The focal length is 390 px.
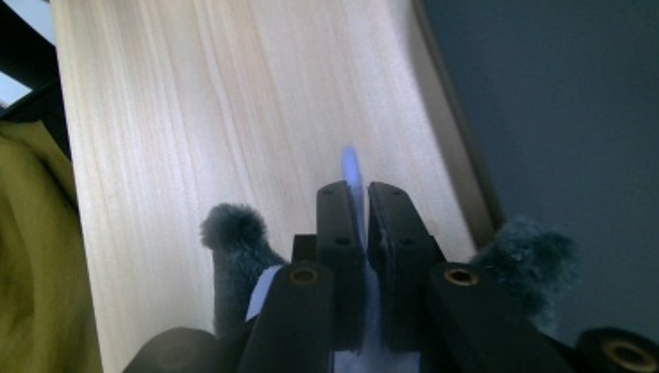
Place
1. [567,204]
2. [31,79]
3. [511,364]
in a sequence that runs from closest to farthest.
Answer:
[511,364], [567,204], [31,79]

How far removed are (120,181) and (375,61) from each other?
127 millimetres

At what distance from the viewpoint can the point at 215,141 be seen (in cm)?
17.0

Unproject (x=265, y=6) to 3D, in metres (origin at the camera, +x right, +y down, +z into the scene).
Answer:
(-0.029, -0.081, 0.175)

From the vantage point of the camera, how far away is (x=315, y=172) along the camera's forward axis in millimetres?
158

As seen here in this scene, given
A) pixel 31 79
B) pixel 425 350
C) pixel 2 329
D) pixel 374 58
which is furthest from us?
pixel 31 79

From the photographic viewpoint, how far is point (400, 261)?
0.075 m

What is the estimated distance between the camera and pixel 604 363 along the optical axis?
53mm

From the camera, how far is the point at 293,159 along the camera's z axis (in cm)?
16.1

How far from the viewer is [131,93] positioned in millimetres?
184

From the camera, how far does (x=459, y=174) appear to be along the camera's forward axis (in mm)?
145

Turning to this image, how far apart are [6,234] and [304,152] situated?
231 millimetres

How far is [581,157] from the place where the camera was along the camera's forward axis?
0.442 feet

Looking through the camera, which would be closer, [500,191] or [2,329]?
[500,191]

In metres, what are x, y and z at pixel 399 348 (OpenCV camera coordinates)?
(0.014, 0.033, 0.078)

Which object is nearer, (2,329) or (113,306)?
(113,306)

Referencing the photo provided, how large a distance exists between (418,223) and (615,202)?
0.090 m

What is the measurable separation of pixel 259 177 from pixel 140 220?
5.9 centimetres

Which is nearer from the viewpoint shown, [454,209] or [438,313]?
[438,313]

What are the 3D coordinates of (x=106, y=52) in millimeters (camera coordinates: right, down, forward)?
(-111, -67, 191)

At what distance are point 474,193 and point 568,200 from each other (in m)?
0.031

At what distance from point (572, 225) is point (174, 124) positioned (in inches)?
6.49

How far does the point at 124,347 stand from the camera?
0.164 metres
